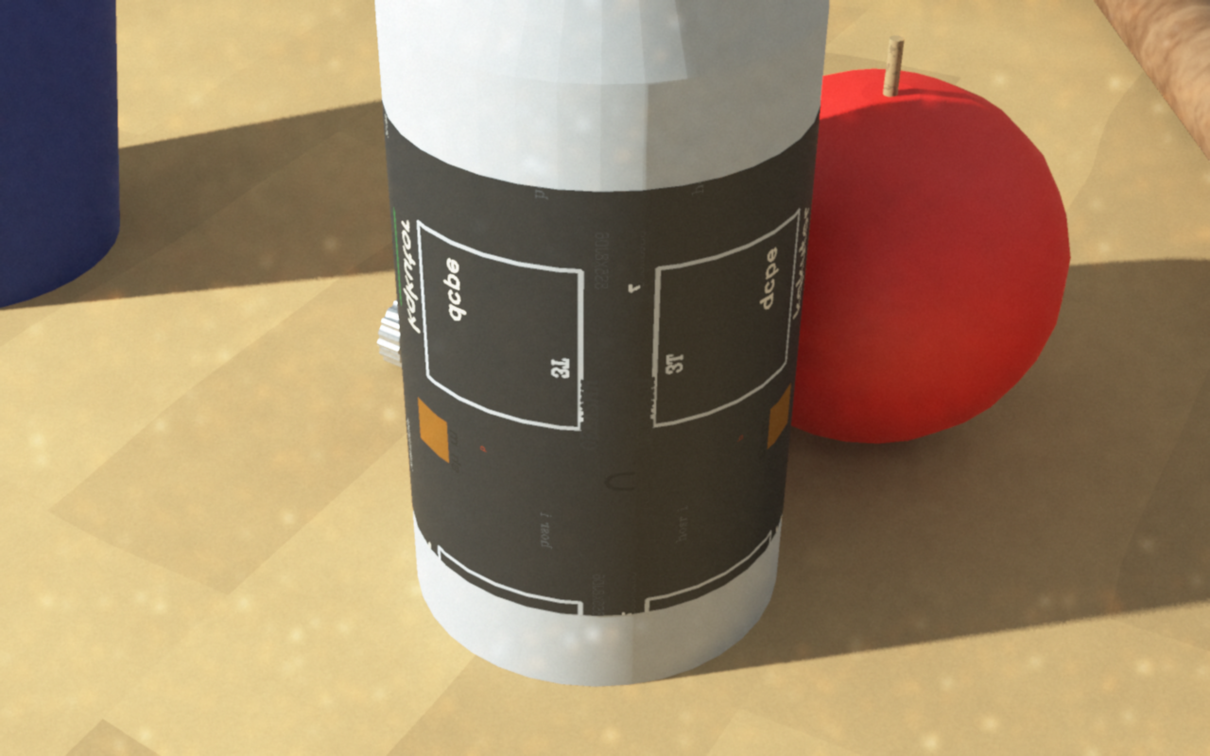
Which has more distance from the camera: the spot at pixel (x=631, y=188) or the spot at pixel (x=1150, y=77)? The spot at pixel (x=1150, y=77)
Give the depth of the spot at pixel (x=977, y=366) relative to the camera. 27.6 centimeters
From the camera, how far is the spot at pixel (x=889, y=237)? 26.6 centimeters
Guess how far the spot at pixel (x=1012, y=398) is from the lens. 31.9 centimeters
Which of the spot at pixel (x=376, y=483) and the spot at pixel (x=1010, y=99) is the camera farther from? The spot at pixel (x=1010, y=99)
Find the real distance, not the image one, between the spot at pixel (x=977, y=366) and the spot at pixel (x=376, y=483). 10.8 centimeters
